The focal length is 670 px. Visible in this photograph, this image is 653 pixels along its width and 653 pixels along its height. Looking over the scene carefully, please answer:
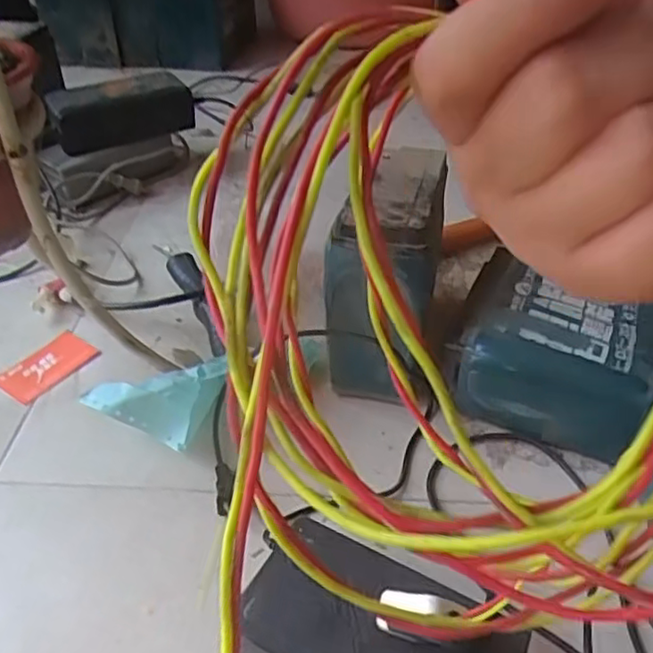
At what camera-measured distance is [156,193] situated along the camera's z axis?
0.881m

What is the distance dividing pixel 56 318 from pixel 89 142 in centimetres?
27.9

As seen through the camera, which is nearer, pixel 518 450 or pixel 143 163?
pixel 518 450

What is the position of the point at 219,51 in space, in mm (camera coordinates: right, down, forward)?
(-193, -493, 1201)

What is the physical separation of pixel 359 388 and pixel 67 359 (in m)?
0.286

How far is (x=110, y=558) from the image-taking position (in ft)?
1.608

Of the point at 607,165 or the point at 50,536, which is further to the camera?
the point at 50,536

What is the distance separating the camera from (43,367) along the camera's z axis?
648 mm

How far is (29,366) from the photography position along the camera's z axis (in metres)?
0.652

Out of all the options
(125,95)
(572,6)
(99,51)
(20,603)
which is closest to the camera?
(572,6)

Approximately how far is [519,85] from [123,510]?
46.9 cm

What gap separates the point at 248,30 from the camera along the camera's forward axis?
1.268 metres

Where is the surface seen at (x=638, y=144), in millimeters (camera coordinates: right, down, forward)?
(62, -36, 134)

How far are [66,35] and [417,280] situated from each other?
0.954 m

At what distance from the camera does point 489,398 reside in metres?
0.552

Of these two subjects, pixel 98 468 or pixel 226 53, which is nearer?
pixel 98 468

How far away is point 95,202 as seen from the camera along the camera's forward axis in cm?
85.2

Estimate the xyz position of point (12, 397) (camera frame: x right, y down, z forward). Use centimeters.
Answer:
(-29.0, 6.6, 62.0)

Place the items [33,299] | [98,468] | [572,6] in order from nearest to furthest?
[572,6]
[98,468]
[33,299]

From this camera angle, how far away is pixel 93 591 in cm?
47.4

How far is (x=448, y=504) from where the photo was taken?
0.531 meters

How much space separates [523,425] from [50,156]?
640 millimetres
